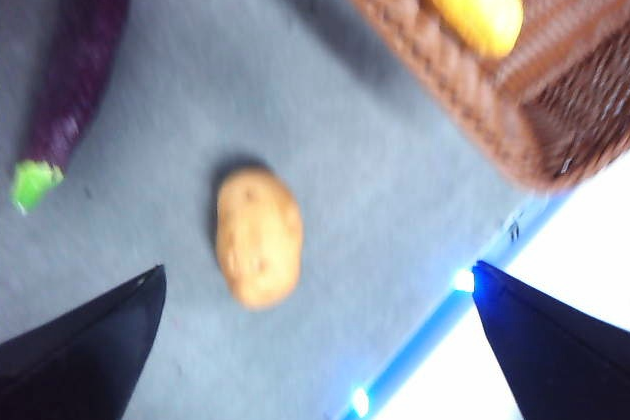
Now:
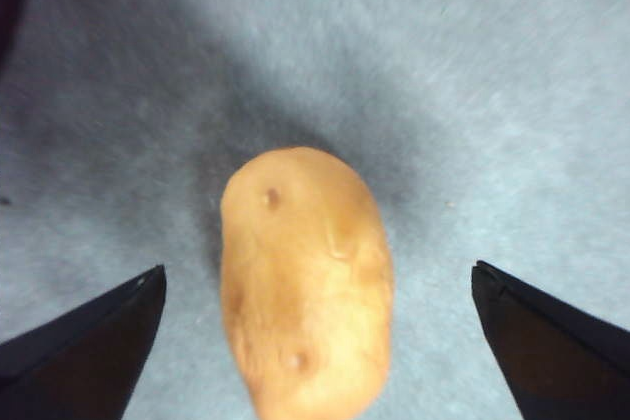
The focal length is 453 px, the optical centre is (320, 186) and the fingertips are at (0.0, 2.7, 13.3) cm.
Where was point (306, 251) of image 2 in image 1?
[264, 218]
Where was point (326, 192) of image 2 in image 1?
[274, 193]
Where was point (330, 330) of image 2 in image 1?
[274, 252]
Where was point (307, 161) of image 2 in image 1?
[265, 180]
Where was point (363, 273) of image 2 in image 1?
[289, 228]
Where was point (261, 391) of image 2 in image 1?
[240, 280]
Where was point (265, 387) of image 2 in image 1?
[242, 278]
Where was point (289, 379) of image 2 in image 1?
[254, 273]
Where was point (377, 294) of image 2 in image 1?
[295, 238]
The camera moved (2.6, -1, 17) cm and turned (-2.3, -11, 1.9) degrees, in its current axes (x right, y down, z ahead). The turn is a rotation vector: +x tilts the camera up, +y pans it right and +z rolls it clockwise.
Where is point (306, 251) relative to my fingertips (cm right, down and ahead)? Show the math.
Match in image 1: (264, 218)
Lens distortion: small
Without the rotation = (264, 218) rotated by (2.3, 11, -1.9) degrees = (352, 200)
Parallax in y = 200 - 251 = -51 px
Pixels from centre = 200 - 186 = 14 px
Depth = (focal length * move down - pixels from centre * move ahead) / parallax = (453 * (-1) - 14 * 17) / (-51) = (-453 - 238) / (-51) = -691 / (-51) = 13.5 cm
Right of the camera = (x - centre x) * depth / focal length = (306 - 320) * 13.5 / 453 = -0.4 cm
Down from the camera = (y - centre y) * depth / focal length = (251 - 186) * 13.5 / 453 = 1.9 cm
Offset = (right, down, depth) - fingertips = (-0.4, 1.9, 13.5) - (0.0, 2.7, 13.3) = (-0.4, -0.8, 0.2) cm
Is that point where the fingertips would close? yes
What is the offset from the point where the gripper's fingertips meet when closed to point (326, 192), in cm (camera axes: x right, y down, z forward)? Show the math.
Match in image 1: (274, 193)
Lens distortion: small
Without the rotation = (274, 193) rotated by (2.3, 11, -1.9) degrees = (361, 175)
Parallax in x = 361 - 326 = 35 px
Pixels from centre = 361 - 320 = 41 px
Depth = (focal length * move right - pixels from centre * move ahead) / parallax = (453 * 2.6 - 41 * 17) / 35 = (1177.8 - 697) / 35 = 480.8 / 35 = 13.7 cm
Right of the camera = (x - centre x) * depth / focal length = (326 - 320) * 13.7 / 453 = 0.2 cm
Down from the camera = (y - centre y) * depth / focal length = (192 - 186) * 13.7 / 453 = 0.2 cm
Offset = (right, down, depth) - fingertips = (0.2, 0.2, 13.7) - (0.0, 2.7, 13.3) = (0.2, -2.5, 0.4) cm
Is that point where the fingertips would close? no
